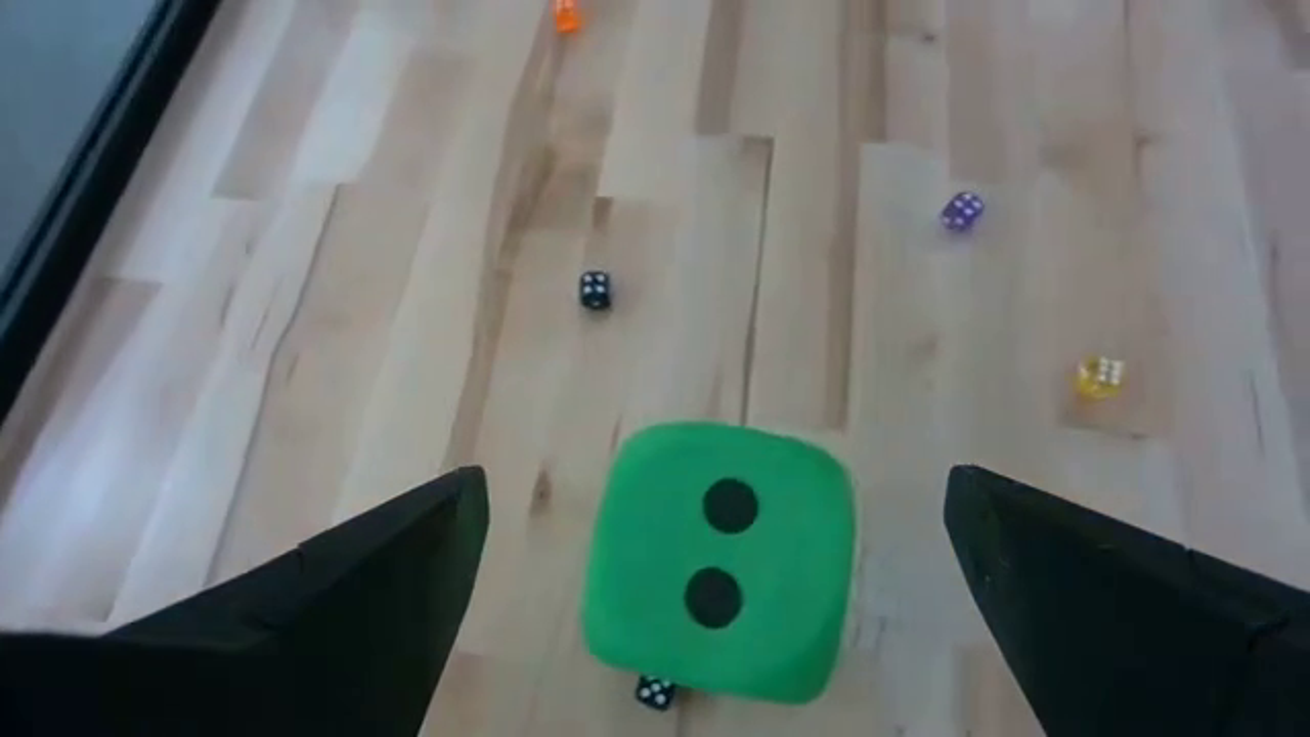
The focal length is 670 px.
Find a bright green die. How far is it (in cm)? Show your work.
Position in the image: (717, 592)
Edge pixels: (700, 689), (743, 429)
Span in pixels = sqrt((743 - 700)^2 + (689 - 429)^2) = 264 px
Real span: about 7.7 cm
Distance = focal length * real span / span in pixels = 670 * 7.7 / 264 = 19.5 cm
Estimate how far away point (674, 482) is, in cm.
20.4
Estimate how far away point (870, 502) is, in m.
0.273
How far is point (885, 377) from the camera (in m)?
0.292
